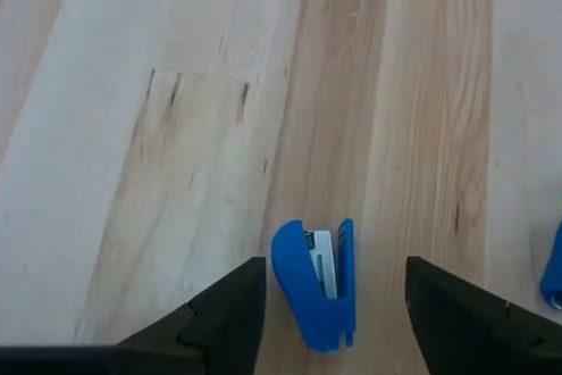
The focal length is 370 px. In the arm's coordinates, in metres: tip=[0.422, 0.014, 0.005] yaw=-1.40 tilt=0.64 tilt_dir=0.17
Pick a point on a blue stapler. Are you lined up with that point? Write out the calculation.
Blue stapler: pixel (316, 278)
Going straight down, the gripper lands at: (338, 272)
Gap right in the picture ≈ -0.007 m
Gap up in the picture ≈ -0.003 m
Picture right, in the arm's axes = (cos(yaw), sin(yaw)) = (cos(-1.40), sin(-1.40)) = (0.170, -0.985)
Picture up, in the arm's axes = (-sin(yaw), cos(yaw)) = (0.985, 0.170)
Move = gap right × picture right + gap up × picture up = -0.007 × (0.170, -0.985) + (-0.003) × (0.985, 0.170) = (-0.004, 0.006) m
New position = tip + move = (0.422, 0.014) + (-0.004, 0.006) = (0.418, 0.020) m
Length of the move = √((-0.004)² + 0.006²) = 0.007 m
Lined up (within 0.02 m)? 0.007 < 0.02, so yes
